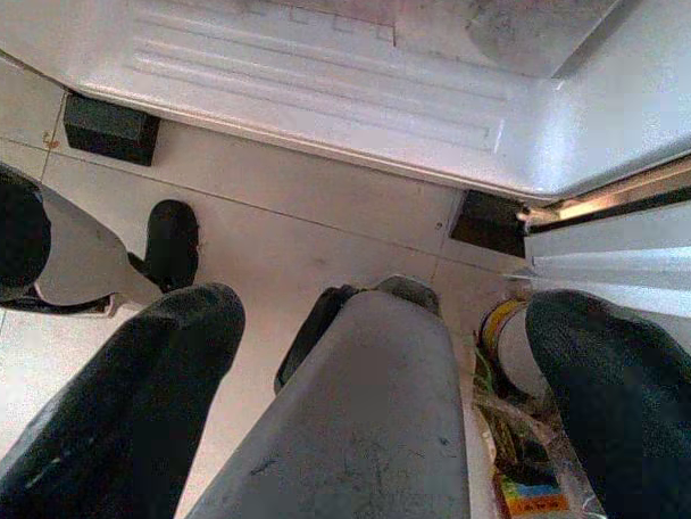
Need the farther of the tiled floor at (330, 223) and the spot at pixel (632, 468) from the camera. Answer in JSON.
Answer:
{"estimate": "tiled floor at (330, 223)"}
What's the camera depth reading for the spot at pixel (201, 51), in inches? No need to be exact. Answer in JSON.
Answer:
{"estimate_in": 20}
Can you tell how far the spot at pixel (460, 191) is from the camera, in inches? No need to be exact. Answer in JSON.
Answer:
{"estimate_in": 23}
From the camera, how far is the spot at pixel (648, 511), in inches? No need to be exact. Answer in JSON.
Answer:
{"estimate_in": 3}
